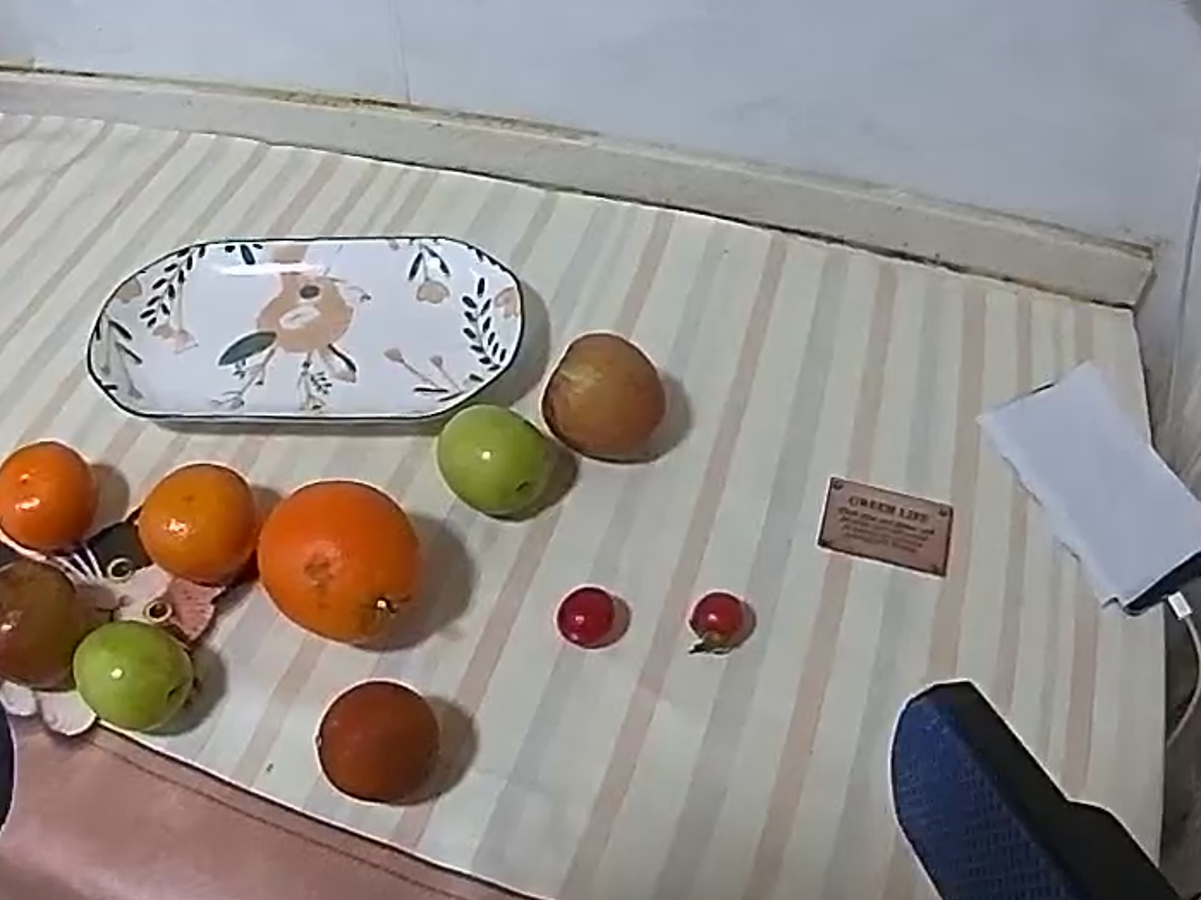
In the real world, how wide is the big orange seen at (339, 557) in mm?
Answer: 81 mm
The plate length in mm?
Answer: 279 mm
If I drew a straight line from the big orange seen at (339, 557) to the plate seen at (234, 325), how long would it be in mm?
Answer: 245 mm
Using depth, how far is the small brown card seen at (883, 526) from the green fruit seen at (129, 665) in mm?
Answer: 401 mm
